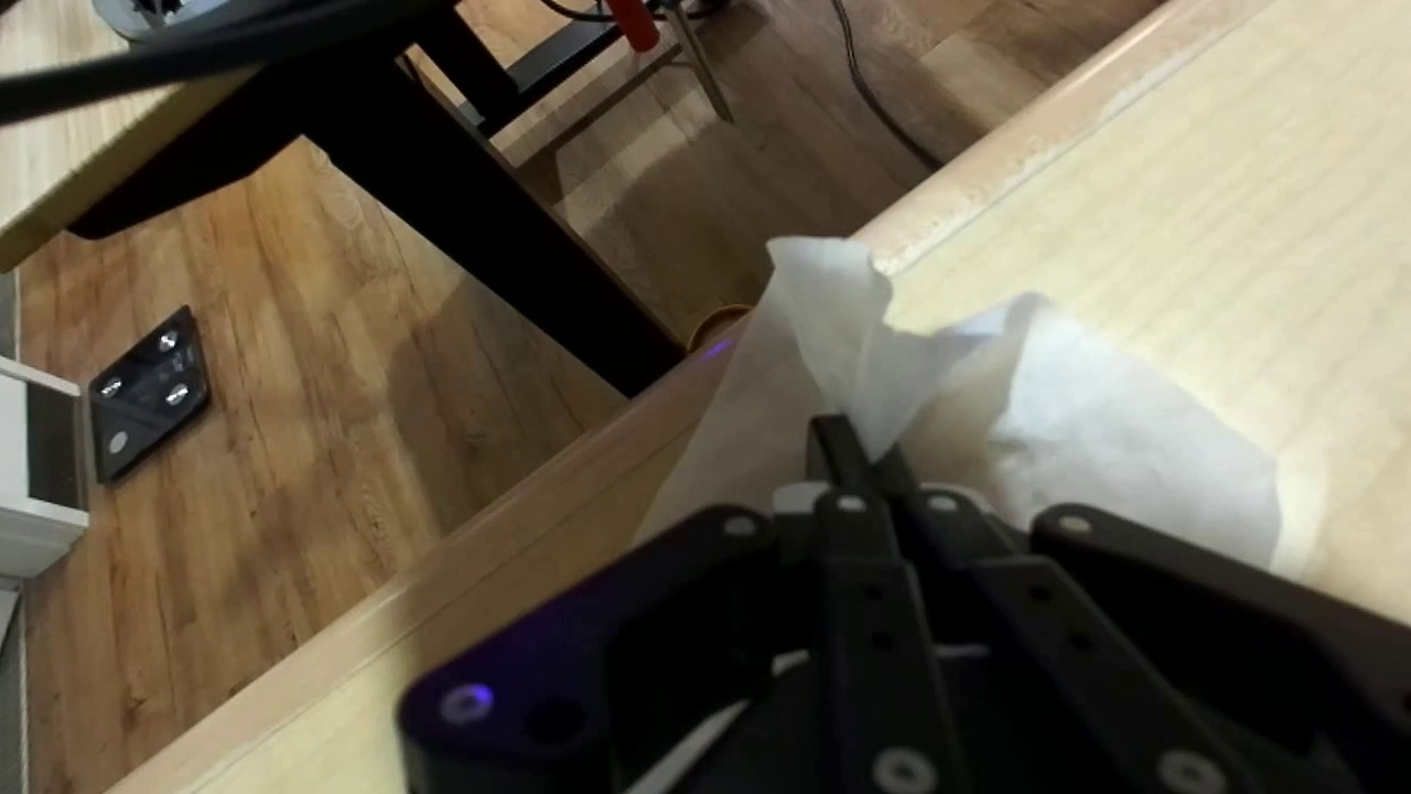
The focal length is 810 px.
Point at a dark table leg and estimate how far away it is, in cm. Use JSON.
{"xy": [404, 145], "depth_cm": 54.2}
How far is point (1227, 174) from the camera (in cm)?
17.3
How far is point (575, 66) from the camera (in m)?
1.421
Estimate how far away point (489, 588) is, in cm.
20.5
